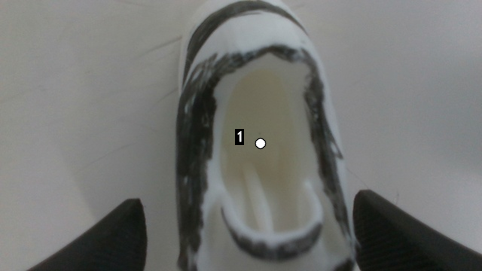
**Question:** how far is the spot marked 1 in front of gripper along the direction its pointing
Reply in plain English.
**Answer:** 1.9 centimeters.

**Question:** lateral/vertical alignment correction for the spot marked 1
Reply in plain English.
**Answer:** 0.3 centimeters right and 2.3 centimeters up.

